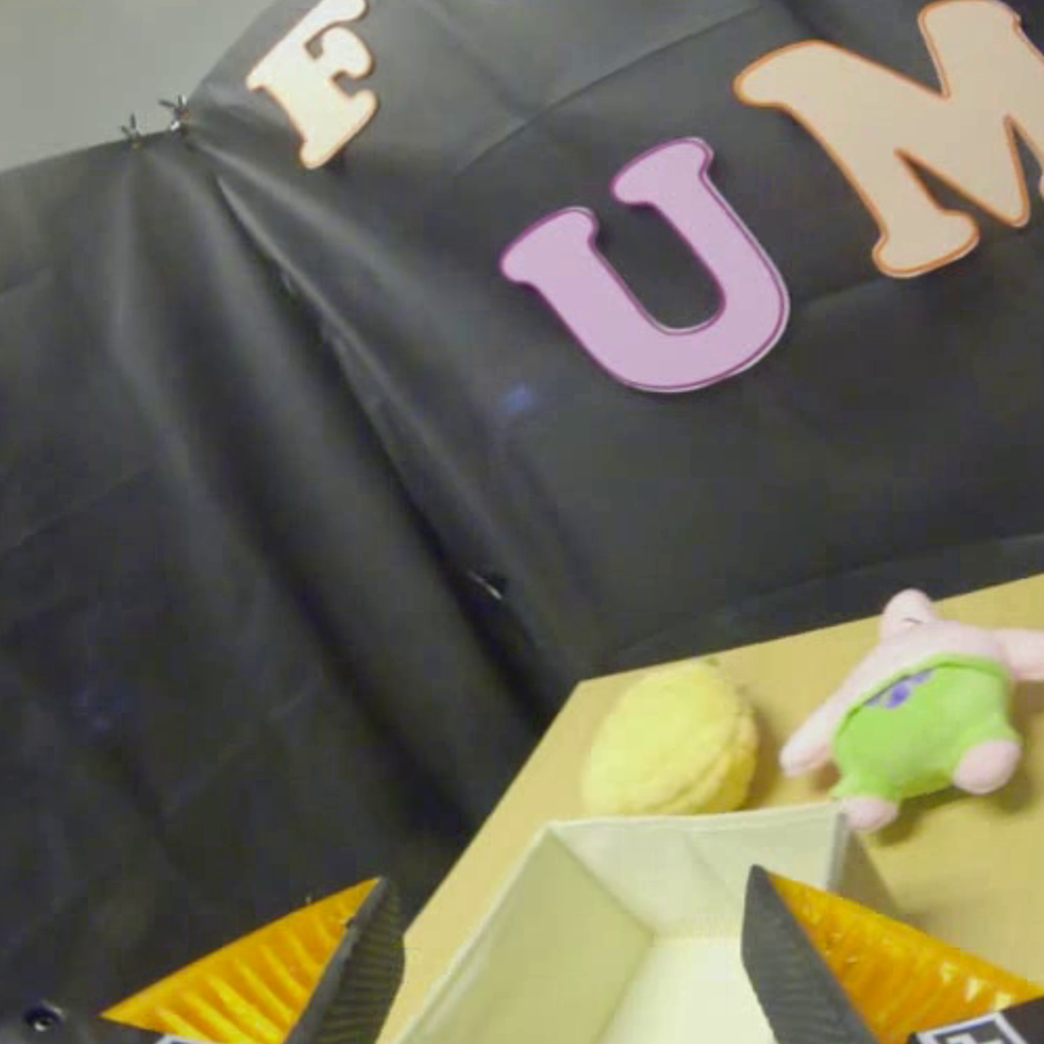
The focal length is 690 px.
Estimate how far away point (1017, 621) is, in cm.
53.4
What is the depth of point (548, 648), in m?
1.089
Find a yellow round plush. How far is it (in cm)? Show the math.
Position in the image: (673, 741)
Opposite edges: (592, 738), (759, 738)
Size in the image = 759 − 592 = 167 px
Physical size ≈ 14.2 cm
Depth = focal length × physical size / size in the image = 690 × 14.2 / 167 = 58.7 cm
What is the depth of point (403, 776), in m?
0.941
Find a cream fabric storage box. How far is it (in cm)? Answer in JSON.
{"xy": [497, 1015], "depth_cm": 33.0}
